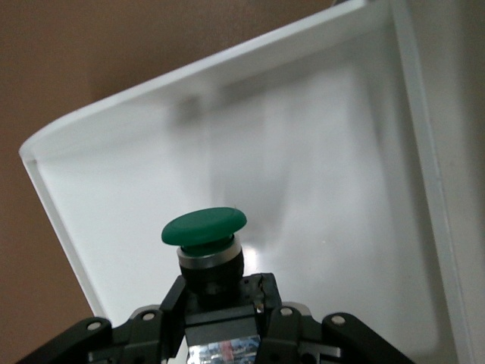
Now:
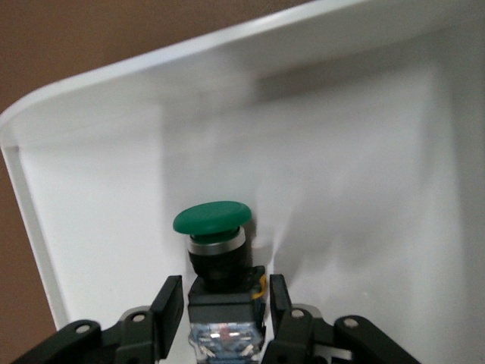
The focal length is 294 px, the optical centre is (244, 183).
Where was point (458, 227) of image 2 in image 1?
[383, 184]
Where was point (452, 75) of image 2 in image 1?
[366, 71]
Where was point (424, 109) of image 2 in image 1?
[349, 99]
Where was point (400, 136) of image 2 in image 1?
[334, 120]
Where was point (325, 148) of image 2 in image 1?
[279, 135]
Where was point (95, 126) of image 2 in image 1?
[97, 136]
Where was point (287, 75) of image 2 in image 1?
[244, 82]
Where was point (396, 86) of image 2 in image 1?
[326, 83]
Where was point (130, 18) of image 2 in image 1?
[110, 38]
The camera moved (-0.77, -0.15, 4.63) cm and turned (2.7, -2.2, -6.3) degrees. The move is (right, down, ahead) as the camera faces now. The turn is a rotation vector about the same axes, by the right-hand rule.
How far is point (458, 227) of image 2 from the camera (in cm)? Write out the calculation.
Match in image 1: (383, 184)
Lens distortion: small
With the camera's turn undone = (383, 184) rotated by (-2.7, 2.2, 6.3) degrees = (396, 214)
Shift in x = 396 - 458 = -62 px
Pixels from centre = 396 - 244 = 152 px
Depth = (focal length · move right - pixels from centre · move ahead) / shift = (294 · (-0.77) - 152 · 4.63) / (-62) = (-226.38 - 703.76) / (-62) = -930.14 / (-62) = 15.0 cm
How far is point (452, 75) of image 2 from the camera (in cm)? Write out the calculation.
Match in image 1: (366, 71)
Lens distortion: small
With the camera's turn undone = (366, 71) rotated by (-2.7, 2.2, 6.3) degrees = (388, 99)
Shift in x = 388 - 452 = -64 px
Pixels from centre = 388 - 244 = 144 px
Depth = (focal length · move right - pixels from centre · move ahead) / shift = (294 · (-0.77) - 144 · 4.63) / (-64) = (-226.38 - 666.72) / (-64) = -893.1 / (-64) = 14.0 cm
